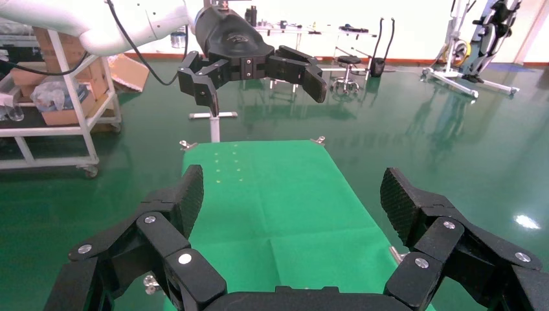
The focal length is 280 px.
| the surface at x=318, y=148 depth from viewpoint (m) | 1.1 |
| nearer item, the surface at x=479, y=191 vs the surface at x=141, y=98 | surface at x=479, y=191 |
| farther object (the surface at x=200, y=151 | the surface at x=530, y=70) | surface at x=530, y=70 |
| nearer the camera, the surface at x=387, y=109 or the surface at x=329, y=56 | surface at x=387, y=109 |
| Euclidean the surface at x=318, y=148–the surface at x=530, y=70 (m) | 5.1 |
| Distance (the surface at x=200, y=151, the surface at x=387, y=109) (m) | 2.6 |
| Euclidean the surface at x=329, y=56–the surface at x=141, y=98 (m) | 2.7 |
